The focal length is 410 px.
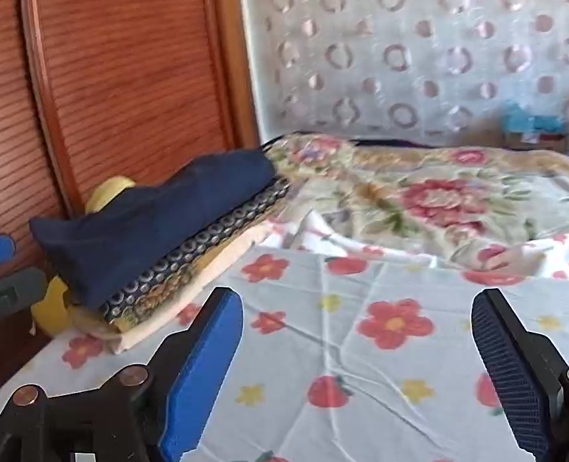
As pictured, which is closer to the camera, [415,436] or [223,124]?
[415,436]

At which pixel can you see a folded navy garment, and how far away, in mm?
[150, 225], 366 mm

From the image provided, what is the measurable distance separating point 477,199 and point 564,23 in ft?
3.849

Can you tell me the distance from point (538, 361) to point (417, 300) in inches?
13.60

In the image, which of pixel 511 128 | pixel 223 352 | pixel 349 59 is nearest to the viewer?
pixel 223 352

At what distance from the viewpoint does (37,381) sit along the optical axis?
14.76 inches

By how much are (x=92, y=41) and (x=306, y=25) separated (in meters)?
1.447

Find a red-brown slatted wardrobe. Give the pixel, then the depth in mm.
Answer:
(32, 8), 692 mm

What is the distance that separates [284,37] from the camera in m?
2.115

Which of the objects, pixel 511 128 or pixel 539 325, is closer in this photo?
pixel 539 325

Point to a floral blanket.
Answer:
[459, 205]

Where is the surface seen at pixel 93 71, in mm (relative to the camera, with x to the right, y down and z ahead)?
(-504, -383, 900)

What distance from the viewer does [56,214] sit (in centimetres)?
89.7

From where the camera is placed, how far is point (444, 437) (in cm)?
26.7

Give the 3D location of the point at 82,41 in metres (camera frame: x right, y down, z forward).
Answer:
(-0.527, -0.446, 0.847)

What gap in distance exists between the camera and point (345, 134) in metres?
2.235

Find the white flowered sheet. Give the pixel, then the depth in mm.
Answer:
(426, 402), 299 mm

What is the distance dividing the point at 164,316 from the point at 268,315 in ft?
0.369

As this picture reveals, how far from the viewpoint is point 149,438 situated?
0.241ft

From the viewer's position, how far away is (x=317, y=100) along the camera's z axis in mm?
2217

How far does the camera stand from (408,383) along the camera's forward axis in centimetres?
32.0
